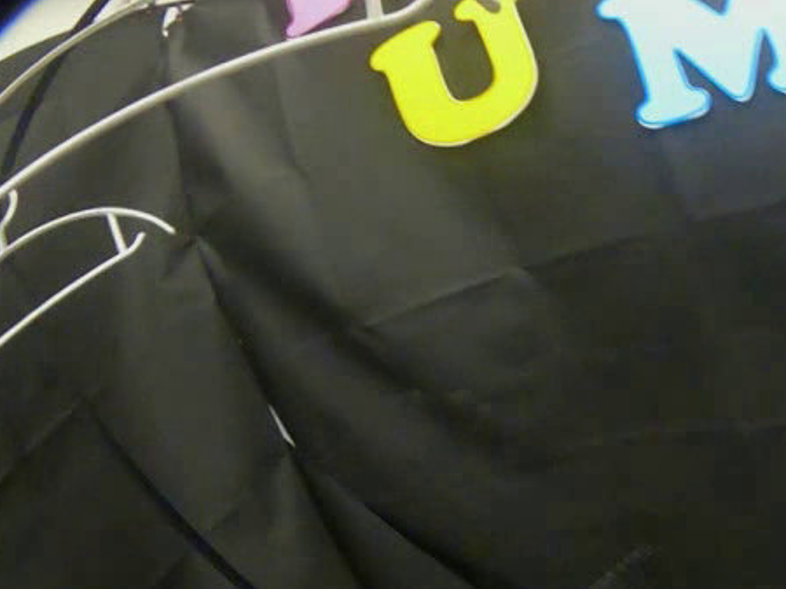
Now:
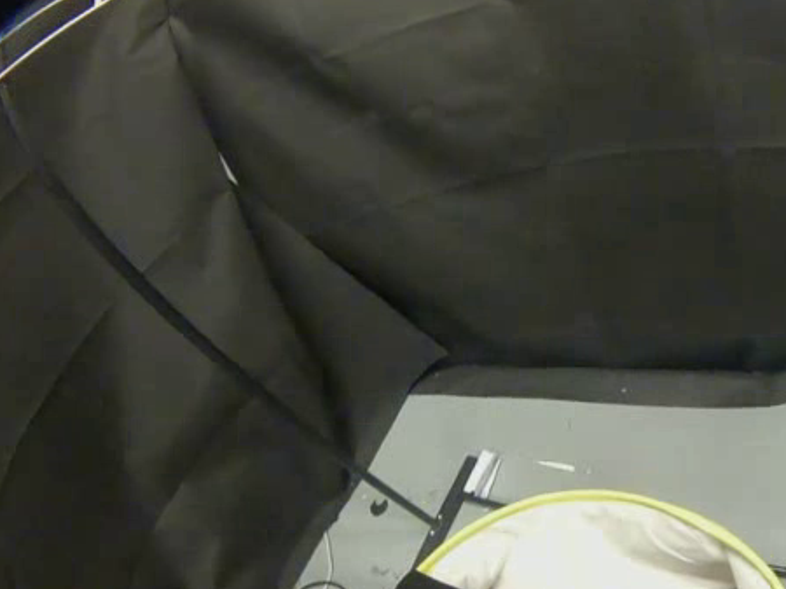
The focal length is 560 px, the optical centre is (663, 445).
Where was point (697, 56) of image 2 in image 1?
[708, 339]
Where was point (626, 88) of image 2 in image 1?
[647, 375]
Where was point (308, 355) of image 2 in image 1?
out of view
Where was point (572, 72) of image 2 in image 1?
[596, 360]
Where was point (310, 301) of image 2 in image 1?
[371, 558]
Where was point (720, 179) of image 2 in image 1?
[742, 453]
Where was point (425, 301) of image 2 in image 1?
[480, 562]
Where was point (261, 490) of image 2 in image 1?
out of view
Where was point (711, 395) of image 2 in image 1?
out of view
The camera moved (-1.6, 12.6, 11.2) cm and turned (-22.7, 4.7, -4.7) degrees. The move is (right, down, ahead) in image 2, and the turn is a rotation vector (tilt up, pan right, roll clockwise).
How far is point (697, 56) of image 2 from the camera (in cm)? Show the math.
Same point in image 1: (708, 339)
Lens distortion: too large to triangulate
Estimated depth ≈ 61.9 cm
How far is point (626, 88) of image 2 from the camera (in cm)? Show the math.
Same point in image 1: (647, 375)
Lens distortion: too large to triangulate
Estimated depth ≈ 67.4 cm
